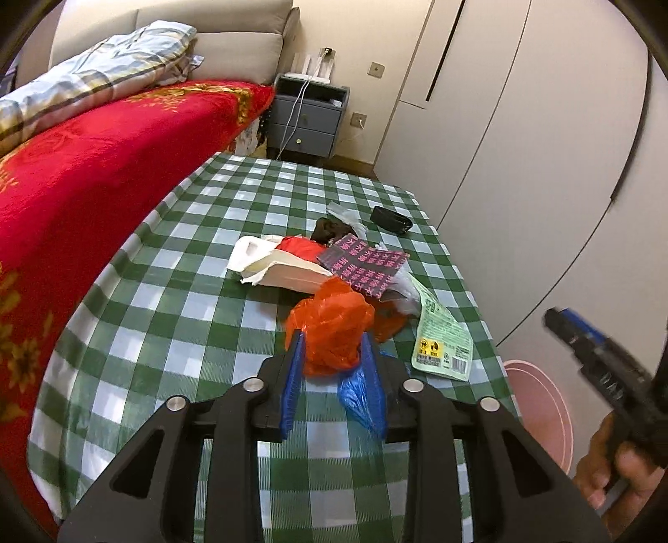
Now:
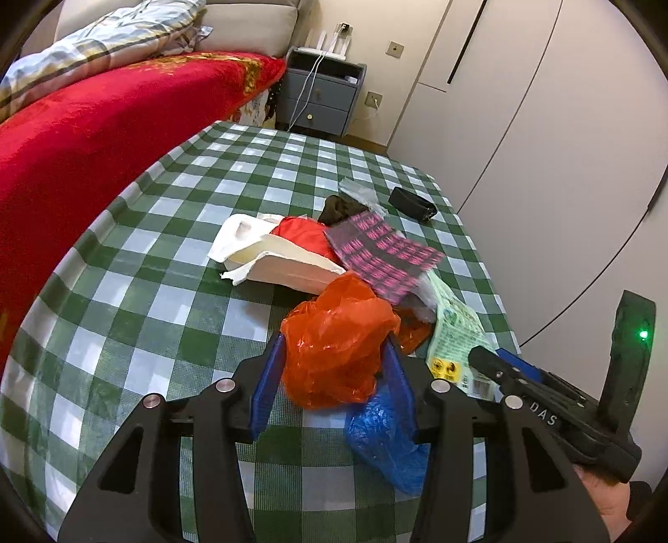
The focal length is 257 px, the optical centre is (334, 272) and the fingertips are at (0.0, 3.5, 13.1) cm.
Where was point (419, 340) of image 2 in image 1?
[396, 328]
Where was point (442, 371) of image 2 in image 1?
[428, 348]
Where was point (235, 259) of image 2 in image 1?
[251, 268]
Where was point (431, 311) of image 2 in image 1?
[411, 302]
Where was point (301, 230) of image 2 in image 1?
[298, 246]
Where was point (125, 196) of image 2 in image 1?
[148, 222]
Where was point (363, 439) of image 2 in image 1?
[353, 398]
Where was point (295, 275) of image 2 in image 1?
[297, 278]
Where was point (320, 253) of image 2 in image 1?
[314, 262]
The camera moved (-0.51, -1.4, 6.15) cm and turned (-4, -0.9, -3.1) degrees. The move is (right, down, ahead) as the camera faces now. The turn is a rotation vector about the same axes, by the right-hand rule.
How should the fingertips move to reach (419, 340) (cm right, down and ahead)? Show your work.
Same point in image 1: (396, 328)
Lens distortion: too large to triangulate
Depth by eye ≈ 19.0 cm
Right of the camera ≈ 6.7 cm
Down from the camera ≈ 5.3 cm
Offset = (right, down, depth) - fingertips = (6.7, 5.3, 19.0) - (0.0, 3.5, 13.1) = (6.7, 1.8, 5.9) cm
Would closing now pinch that exact spot? no
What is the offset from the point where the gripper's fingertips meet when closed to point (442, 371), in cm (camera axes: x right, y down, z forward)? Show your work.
Same point in image 1: (428, 348)
Lens distortion: too large to triangulate
Depth by eye ≈ 17.4 cm
Right of the camera ≈ 8.3 cm
Down from the camera ≈ 7.5 cm
Offset = (right, down, depth) - fingertips = (8.3, 7.5, 17.4) - (0.0, 3.5, 13.1) = (8.3, 4.0, 4.3) cm
Would closing now pinch that exact spot? no
